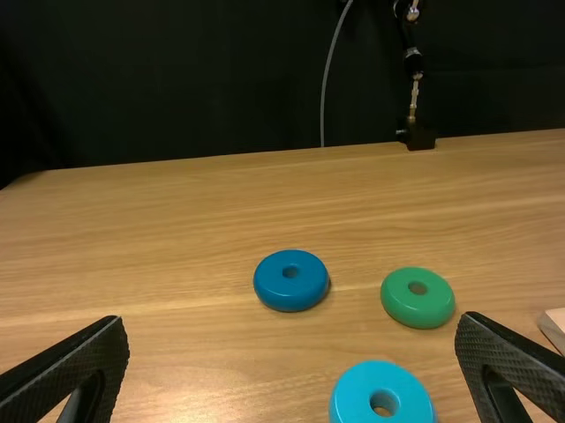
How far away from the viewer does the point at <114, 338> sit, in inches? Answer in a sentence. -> The point at <114, 338> has a depth from the camera of 3.0 in.
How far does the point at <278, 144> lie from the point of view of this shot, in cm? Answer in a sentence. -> Looking through the camera, the point at <278, 144> is about 68.9 cm away.
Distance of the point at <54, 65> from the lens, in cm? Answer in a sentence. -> The camera is separated from the point at <54, 65> by 58.4 cm.
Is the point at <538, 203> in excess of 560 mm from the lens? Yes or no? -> no
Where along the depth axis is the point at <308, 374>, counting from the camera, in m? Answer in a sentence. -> The distance between the lens and the point at <308, 374> is 0.241 m.
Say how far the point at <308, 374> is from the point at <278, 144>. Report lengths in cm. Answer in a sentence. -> Measured in 3D, the distance from the point at <308, 374> to the point at <278, 144> is 51.2 cm.
